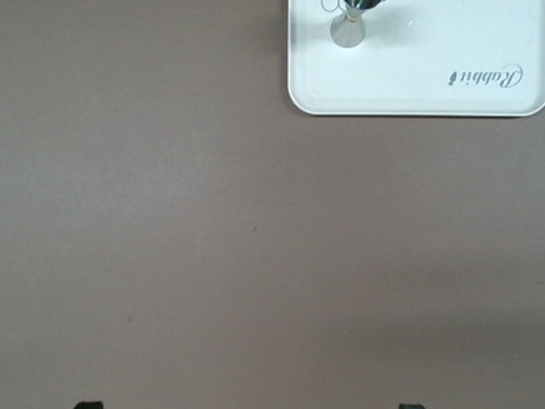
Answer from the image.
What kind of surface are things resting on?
A plain brownish-grey surface
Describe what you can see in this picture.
A white tray with upside-down lettering sits at the top right of a mostly empty brownish-grey surface, with a small shiny metal object on it.
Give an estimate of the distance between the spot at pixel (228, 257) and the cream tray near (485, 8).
42.0cm
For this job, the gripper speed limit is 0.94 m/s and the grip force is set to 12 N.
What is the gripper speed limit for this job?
0.94 m/s
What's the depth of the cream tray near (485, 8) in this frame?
59.6cm
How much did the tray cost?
The photo can't show what the tray cost.
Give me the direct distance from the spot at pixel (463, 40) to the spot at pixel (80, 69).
45.2cm
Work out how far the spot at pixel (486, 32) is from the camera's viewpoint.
59.6cm
